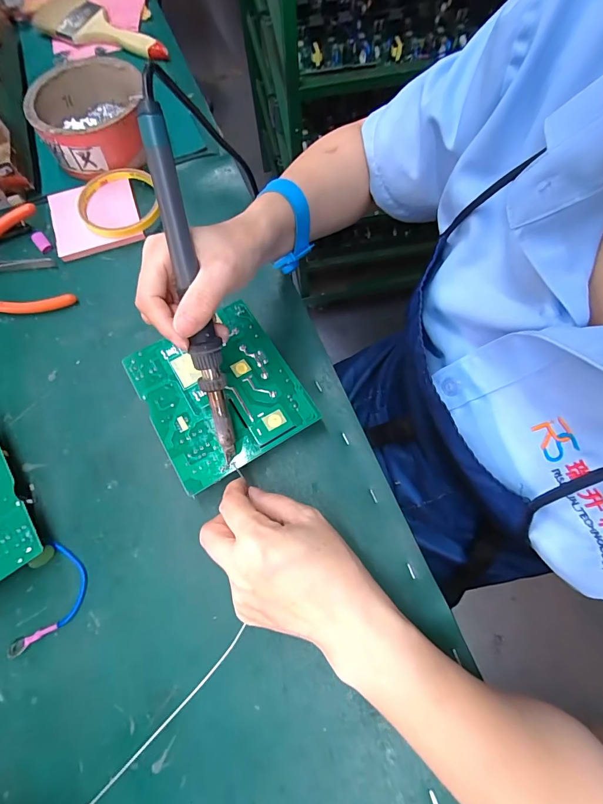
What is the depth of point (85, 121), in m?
0.382
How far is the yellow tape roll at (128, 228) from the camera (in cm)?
39.3
